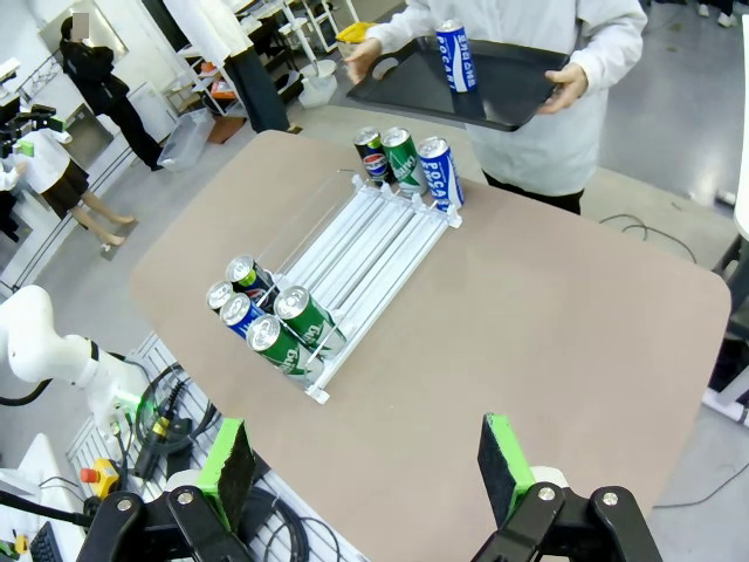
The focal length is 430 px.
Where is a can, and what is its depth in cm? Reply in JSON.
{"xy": [435, 152], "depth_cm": 63.2}
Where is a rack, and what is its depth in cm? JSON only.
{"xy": [363, 251], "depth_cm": 74.2}
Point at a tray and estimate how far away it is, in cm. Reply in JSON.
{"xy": [513, 88], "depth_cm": 63.1}
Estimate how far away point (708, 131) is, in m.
1.66
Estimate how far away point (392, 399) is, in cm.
58.1
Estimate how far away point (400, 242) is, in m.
0.72
